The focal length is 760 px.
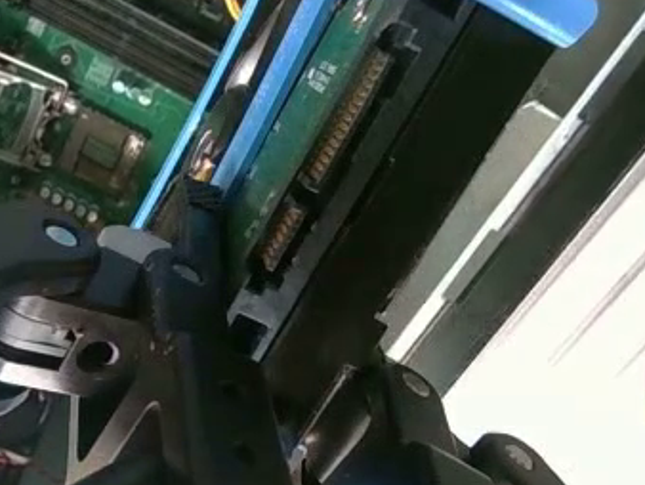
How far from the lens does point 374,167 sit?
0.12 m

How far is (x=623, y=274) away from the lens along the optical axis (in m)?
0.48

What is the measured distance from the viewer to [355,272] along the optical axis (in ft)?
0.39

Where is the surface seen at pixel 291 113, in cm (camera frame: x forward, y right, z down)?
(14.4, -0.6, -2.4)

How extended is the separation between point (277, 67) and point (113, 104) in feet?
0.86

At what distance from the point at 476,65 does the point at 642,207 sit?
391 mm

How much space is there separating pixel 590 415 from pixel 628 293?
9.2 centimetres

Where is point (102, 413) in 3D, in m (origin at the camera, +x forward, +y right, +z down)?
(0.105, -0.032, 0.025)

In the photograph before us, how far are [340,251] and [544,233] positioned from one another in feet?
0.57

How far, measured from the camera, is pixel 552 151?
270 mm

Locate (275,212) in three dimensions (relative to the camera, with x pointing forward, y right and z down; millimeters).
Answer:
(124, -8, -5)

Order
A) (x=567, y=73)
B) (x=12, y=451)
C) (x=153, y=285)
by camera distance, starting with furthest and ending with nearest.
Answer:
(x=567, y=73) → (x=12, y=451) → (x=153, y=285)

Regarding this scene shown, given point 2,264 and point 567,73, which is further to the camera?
point 567,73

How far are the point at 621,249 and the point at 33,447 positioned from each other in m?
0.35

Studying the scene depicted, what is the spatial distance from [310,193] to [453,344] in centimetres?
18.1

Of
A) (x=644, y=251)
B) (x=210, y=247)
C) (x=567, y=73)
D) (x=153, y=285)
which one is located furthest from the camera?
(x=644, y=251)

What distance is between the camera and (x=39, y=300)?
100 millimetres

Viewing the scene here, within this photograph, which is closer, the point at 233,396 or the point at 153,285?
the point at 233,396

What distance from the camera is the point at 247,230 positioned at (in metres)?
0.13

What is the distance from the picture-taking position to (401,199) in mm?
117

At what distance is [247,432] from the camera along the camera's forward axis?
84mm

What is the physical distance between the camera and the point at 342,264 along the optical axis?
4.68 inches

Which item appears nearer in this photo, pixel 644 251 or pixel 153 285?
pixel 153 285
